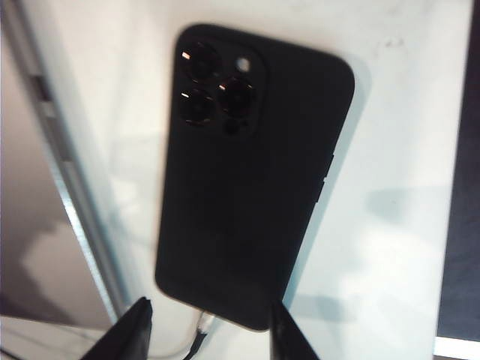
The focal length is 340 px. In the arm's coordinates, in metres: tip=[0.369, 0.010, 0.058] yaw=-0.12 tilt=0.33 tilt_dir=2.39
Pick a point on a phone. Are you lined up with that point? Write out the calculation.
Phone: pixel (251, 181)
Spot straight below the gripper: (273, 197)
Gap right in the picture ≈ -0.011 m
Gap up in the picture ≈ 0.008 m
Picture right, in the arm's axes = (cos(yaw), sin(yaw)) = (cos(-0.12), sin(-0.12)) = (0.993, -0.120)
Picture up, in the arm's axes = (-sin(yaw), cos(yaw)) = (0.120, 0.993)
Move = gap right × picture right + gap up × picture up = -0.011 × (0.993, -0.120) + 0.008 × (0.120, 0.993) = (-0.010, 0.009) m
Goal = tip + move = (0.369, 0.010) + (-0.010, 0.009) = (0.359, 0.019) m
Distance to move = √((-0.010)² + 0.009²) = 0.013 m
Lined up (within 0.02 m)? 0.013 < 0.02, so yes
